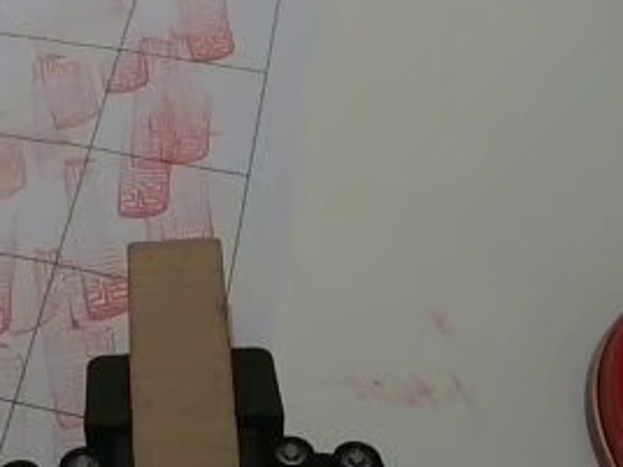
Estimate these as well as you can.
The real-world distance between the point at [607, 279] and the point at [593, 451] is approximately 0.04 m.
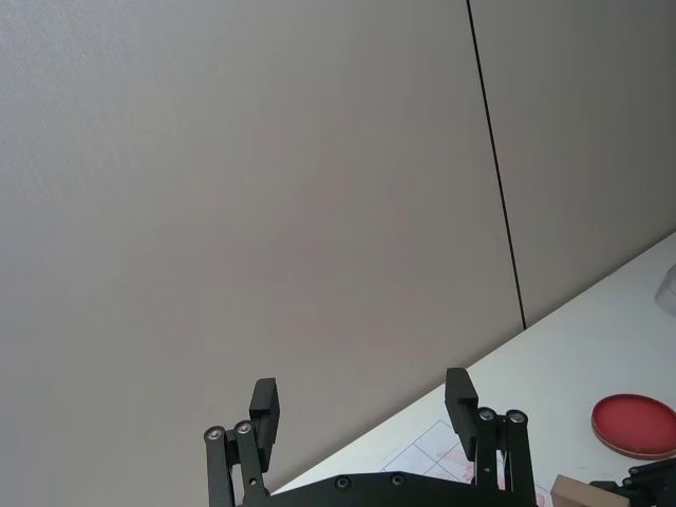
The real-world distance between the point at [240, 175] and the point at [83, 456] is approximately 0.24 m.
